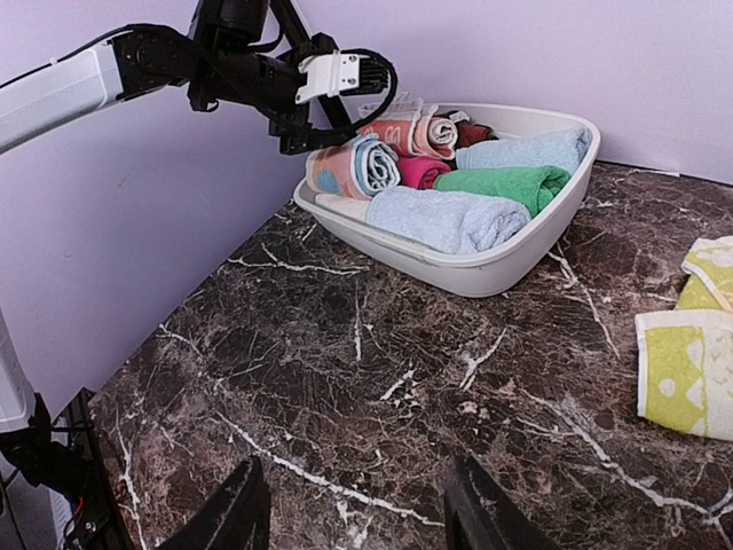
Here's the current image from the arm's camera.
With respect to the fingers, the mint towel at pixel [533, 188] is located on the right.
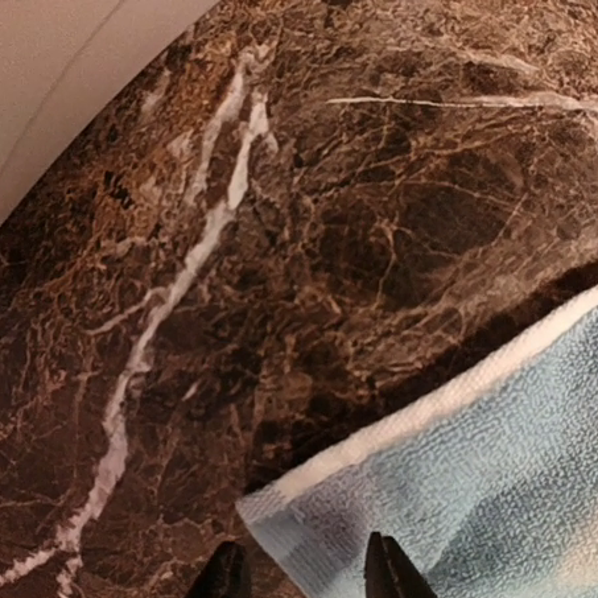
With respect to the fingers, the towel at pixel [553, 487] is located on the right.
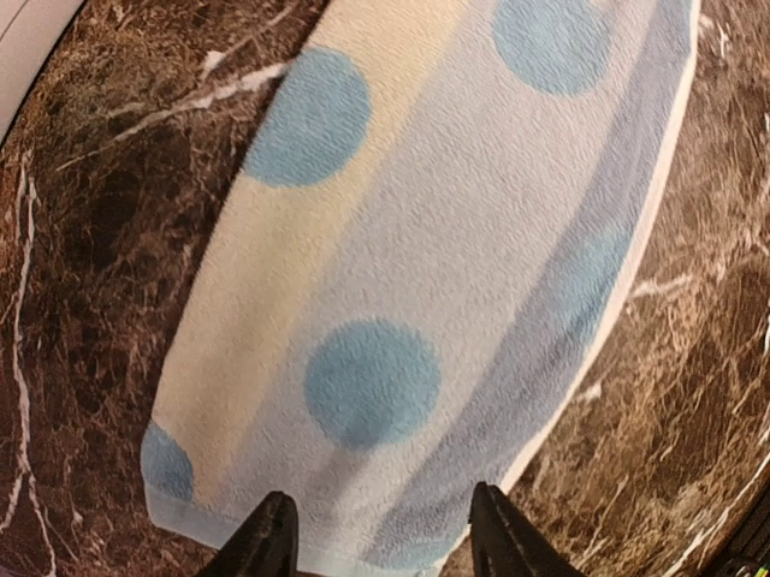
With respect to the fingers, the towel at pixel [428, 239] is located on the right.
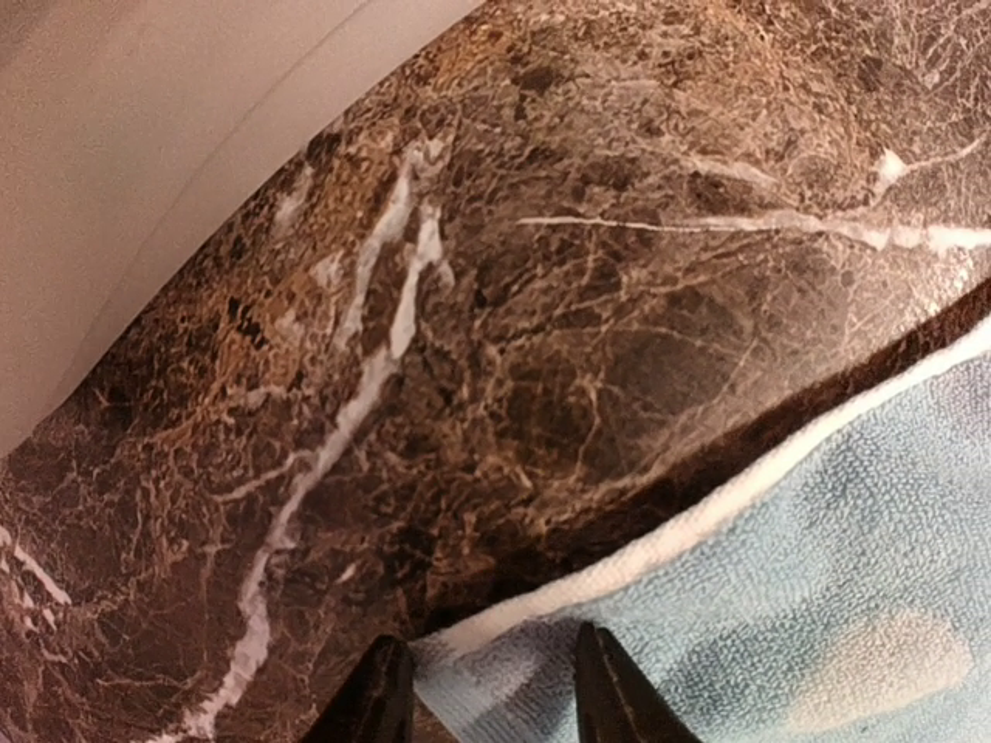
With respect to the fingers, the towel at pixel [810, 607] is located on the right.
